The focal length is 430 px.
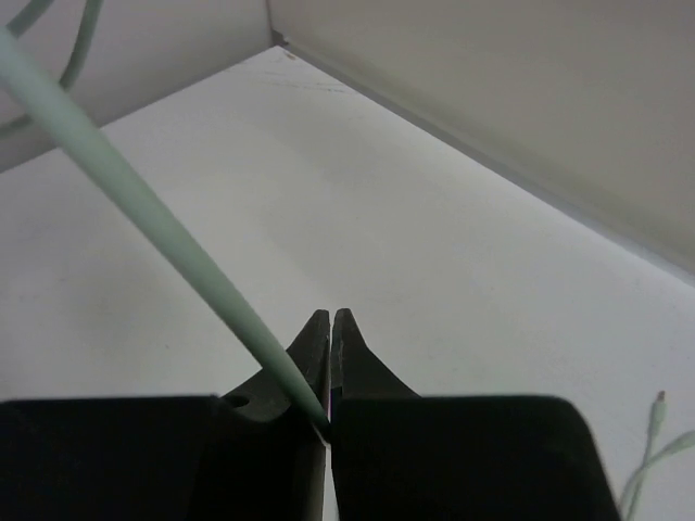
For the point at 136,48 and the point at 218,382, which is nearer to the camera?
the point at 218,382

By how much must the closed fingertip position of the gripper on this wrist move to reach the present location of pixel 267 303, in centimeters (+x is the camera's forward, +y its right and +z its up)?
(34.7, -8.9, -2.7)

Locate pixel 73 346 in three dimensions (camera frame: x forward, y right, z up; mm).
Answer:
(476, -310, -93)

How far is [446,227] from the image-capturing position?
0.549 meters

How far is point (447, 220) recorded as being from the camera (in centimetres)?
55.5

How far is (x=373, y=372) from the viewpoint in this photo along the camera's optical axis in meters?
0.089

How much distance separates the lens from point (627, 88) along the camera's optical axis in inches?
17.76

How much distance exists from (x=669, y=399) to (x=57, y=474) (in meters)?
0.508

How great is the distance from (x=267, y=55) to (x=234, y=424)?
2.998 ft

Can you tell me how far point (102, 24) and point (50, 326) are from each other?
0.528 meters

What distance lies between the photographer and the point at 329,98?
29.07 inches

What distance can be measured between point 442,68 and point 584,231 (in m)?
0.308

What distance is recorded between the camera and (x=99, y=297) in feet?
1.687

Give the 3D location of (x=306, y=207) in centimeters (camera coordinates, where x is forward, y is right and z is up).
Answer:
(58.5, -5.8, 7.6)

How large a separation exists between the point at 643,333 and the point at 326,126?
51.6 cm

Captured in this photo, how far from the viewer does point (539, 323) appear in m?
0.459

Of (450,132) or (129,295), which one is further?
(450,132)

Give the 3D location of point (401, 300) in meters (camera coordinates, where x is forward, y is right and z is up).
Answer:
(0.489, 0.059, -0.041)

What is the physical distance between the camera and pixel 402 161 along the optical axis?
0.631m

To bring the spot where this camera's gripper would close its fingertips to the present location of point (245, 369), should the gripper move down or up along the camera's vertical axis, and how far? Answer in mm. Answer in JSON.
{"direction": "down", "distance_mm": 92}

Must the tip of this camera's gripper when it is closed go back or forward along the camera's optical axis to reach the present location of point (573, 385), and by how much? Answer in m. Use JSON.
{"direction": "forward", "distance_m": 0.268}

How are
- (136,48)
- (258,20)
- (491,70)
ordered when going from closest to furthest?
(491,70), (136,48), (258,20)

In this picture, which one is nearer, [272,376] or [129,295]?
[272,376]

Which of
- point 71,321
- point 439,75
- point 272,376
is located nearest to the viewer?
point 272,376

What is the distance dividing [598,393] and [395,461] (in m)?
0.463

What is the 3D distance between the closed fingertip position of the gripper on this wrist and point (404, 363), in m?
0.311

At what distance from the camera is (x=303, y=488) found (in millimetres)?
61
